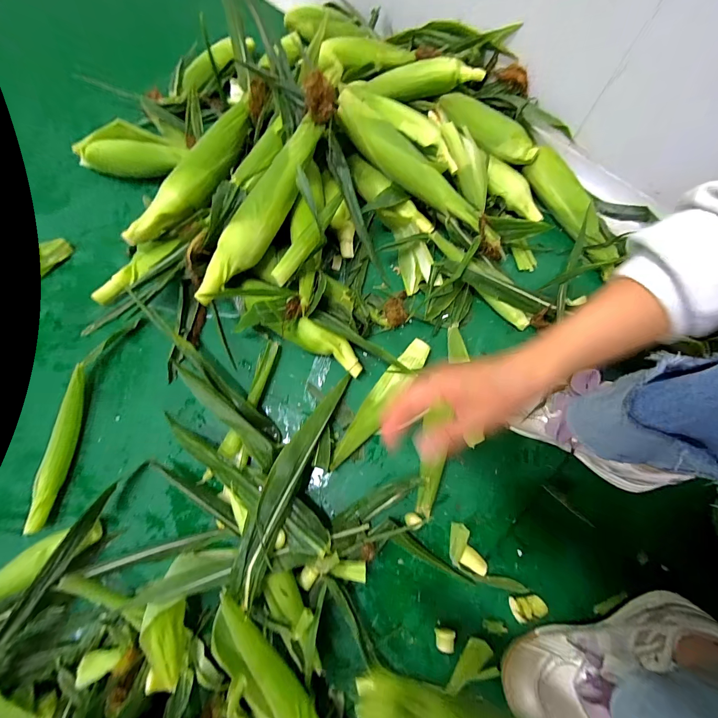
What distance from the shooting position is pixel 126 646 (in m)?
0.376

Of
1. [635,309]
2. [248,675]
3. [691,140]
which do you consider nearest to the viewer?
[635,309]

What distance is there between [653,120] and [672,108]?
0.85 inches

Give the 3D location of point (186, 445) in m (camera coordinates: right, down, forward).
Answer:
(-0.228, 0.115, 0.437)

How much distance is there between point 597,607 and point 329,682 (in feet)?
1.082

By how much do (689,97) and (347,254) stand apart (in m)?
0.521

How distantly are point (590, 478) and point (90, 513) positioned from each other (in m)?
0.660

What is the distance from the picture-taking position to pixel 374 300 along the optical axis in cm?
52.5

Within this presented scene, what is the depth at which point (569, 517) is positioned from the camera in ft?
1.414

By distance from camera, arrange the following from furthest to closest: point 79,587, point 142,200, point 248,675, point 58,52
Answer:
point 58,52
point 142,200
point 79,587
point 248,675

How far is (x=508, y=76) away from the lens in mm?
554

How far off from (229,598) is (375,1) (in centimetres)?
101.7

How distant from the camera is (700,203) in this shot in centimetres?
23.8

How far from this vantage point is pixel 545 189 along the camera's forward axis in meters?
0.552

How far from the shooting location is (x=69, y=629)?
0.406 meters

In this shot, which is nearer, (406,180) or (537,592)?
(537,592)

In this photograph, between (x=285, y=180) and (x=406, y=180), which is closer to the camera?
(x=285, y=180)

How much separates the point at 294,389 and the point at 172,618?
292 millimetres

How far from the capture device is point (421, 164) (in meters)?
0.506

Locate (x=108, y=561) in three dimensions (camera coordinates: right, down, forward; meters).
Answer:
(-0.311, 0.252, 0.410)

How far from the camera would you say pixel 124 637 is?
38.6 cm

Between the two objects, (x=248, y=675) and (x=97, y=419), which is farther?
(x=97, y=419)

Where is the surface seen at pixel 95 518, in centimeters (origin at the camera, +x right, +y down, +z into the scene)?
(-34.2, 20.7, 42.8)
